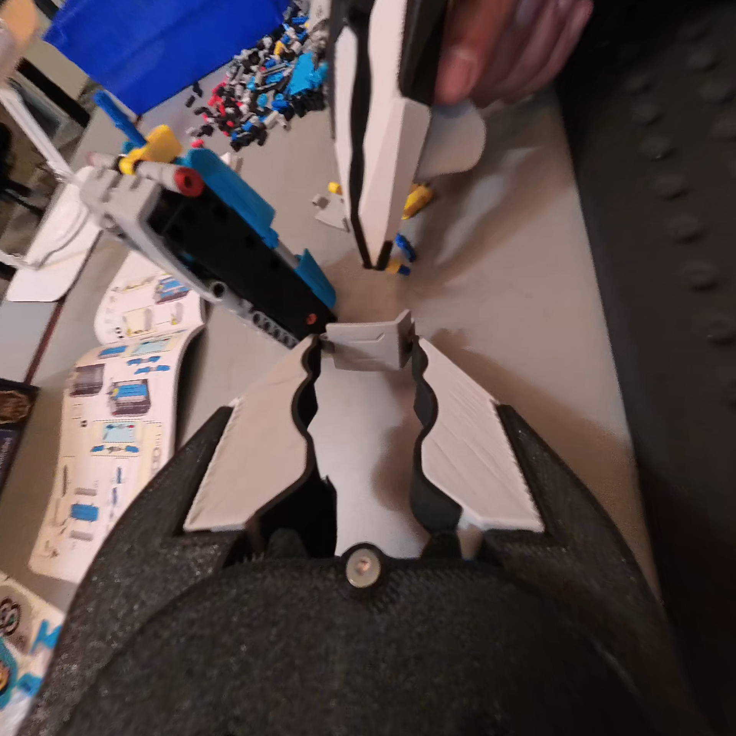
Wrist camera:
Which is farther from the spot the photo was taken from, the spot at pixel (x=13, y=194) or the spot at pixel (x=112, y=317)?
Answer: spot at pixel (x=13, y=194)
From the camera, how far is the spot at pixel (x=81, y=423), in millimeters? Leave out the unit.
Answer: 245
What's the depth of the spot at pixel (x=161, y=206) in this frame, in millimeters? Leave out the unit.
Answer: 104
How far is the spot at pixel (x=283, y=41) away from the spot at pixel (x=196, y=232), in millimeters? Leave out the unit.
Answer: 373
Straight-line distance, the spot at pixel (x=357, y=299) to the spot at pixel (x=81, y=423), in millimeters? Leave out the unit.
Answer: 243
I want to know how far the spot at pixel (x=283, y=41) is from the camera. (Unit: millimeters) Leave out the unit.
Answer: 331
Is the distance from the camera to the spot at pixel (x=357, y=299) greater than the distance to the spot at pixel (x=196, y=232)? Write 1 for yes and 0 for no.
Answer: 1
